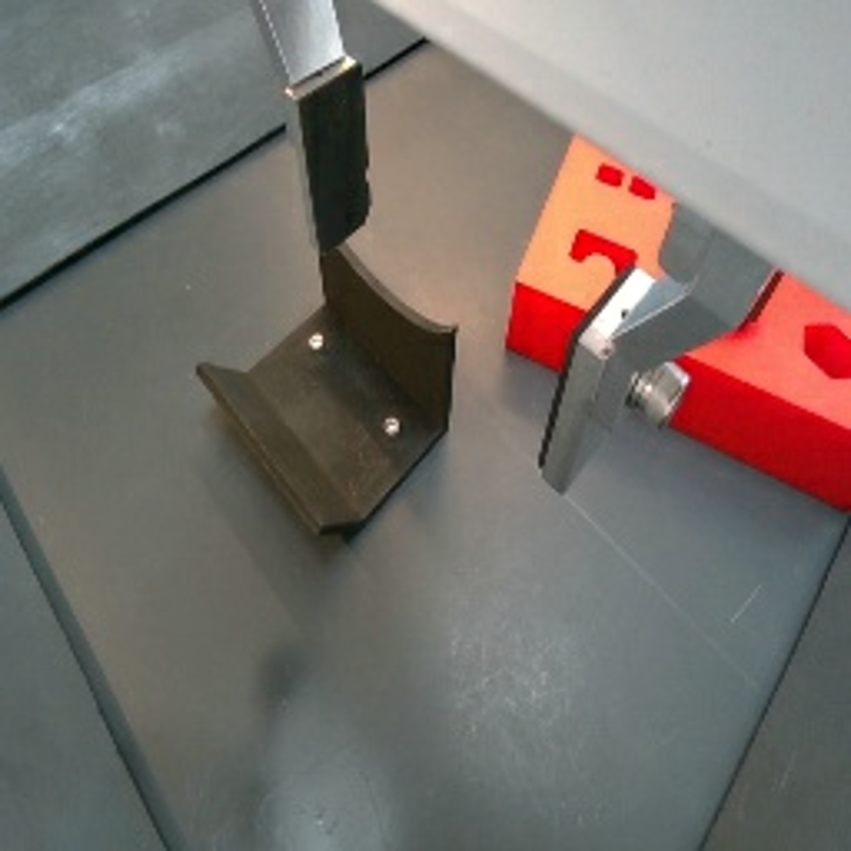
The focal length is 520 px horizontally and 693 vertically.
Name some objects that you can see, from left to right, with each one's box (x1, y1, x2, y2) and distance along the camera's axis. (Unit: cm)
- black metal bracket: [196, 249, 455, 535]; 34.5 cm
- red block: [509, 140, 851, 512]; 29.8 cm

